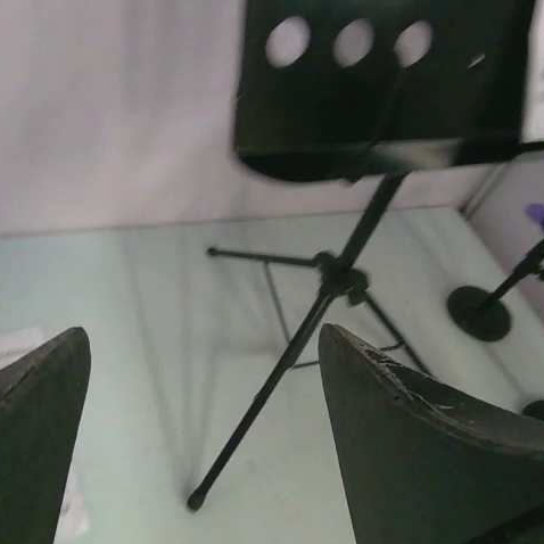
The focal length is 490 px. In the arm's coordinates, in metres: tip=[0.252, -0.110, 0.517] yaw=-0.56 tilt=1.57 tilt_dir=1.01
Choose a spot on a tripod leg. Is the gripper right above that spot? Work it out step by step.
Tripod leg: at (324, 298)
Going straight down, the gripper lands: below the picture
Gap right in the picture: about 0.181 m
Gap up in the picture: about 0.249 m
Picture right, in the arm's axes = (cos(yaw), sin(yaw)) = (cos(-0.56), sin(-0.56)) = (0.847, -0.531)
Picture up, in the arm's axes = (-sin(yaw), cos(yaw)) = (0.531, 0.847)
Move = gap right * picture right + gap up * picture up = 0.181 * (0.847, -0.531) + 0.249 * (0.531, 0.847) = (0.286, 0.115) m
New position = tip + move = (0.252, -0.110) + (0.286, 0.115) = (0.538, 0.005) m
Length of the move = sqrt(0.286^2 + 0.115^2) = 0.308 m
Lined up (within 0.02 m)? 0.308 >= 0.02, so no
